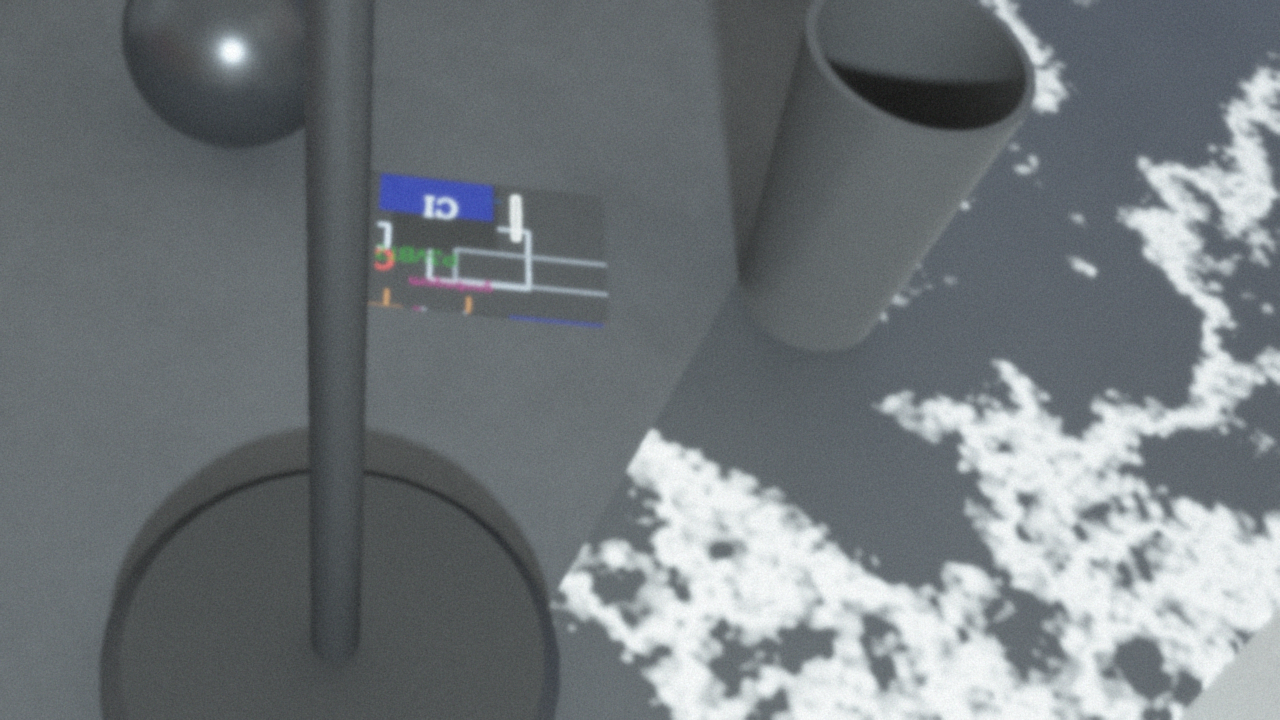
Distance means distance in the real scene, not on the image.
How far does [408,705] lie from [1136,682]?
21.3 centimetres

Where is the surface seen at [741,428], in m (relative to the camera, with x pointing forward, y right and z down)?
(0.489, 0.031, 0.021)

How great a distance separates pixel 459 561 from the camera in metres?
0.419

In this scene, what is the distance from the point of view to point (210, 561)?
0.403 metres

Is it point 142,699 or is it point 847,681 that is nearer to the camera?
point 142,699

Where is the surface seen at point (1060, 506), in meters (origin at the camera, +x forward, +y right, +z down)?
(0.497, 0.130, 0.045)

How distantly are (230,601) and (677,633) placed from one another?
12.1 centimetres

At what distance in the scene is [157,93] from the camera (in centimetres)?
47.5

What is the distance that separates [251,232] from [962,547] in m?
0.236

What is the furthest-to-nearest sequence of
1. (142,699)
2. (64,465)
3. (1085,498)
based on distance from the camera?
(1085,498), (64,465), (142,699)

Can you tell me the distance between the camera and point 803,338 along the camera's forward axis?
0.508m

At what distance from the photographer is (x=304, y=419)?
45.6 cm

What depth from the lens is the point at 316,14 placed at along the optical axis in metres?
0.271

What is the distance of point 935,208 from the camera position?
0.454 metres

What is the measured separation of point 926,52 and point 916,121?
24 mm

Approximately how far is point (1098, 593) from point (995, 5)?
27.0 cm

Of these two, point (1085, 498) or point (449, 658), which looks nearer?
point (449, 658)

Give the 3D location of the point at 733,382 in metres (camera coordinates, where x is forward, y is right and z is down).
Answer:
(0.499, 0.029, 0.007)

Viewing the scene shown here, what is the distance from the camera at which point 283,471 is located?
0.444 meters

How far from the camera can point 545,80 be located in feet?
1.845

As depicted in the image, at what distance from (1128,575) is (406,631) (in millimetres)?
223

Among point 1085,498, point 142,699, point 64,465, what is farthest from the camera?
point 1085,498
